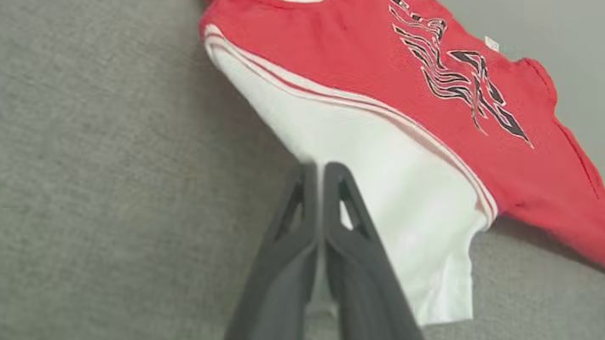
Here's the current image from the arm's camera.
(1) Tell me the distance between point (591,33) and point (83,252). I need it in inches.
Solution: 33.6
(2) am i right that point (402,176) is further from camera than point (43,335)
Solution: Yes
(3) Now determine: point (591,33) or point (72,266), which is farther from the camera?
Solution: point (591,33)
(4) So how far away from us is point (21,49) in this picture? I need it in inches.
Solution: 5.8
(5) Between point (46,14) and point (43,335), how far is it? I need it in inches.
Solution: 4.4
(6) Checking: how far is point (46,14) from my camera right now? I need it in inches.
Solution: 6.2
